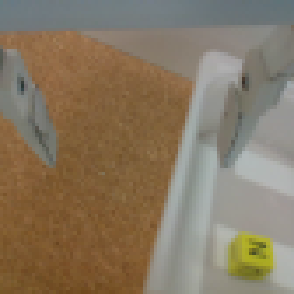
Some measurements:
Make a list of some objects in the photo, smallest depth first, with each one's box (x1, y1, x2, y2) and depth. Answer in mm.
yellow letter cube: [228, 231, 273, 280], 366 mm
white plastic tray: [144, 52, 294, 294], 429 mm

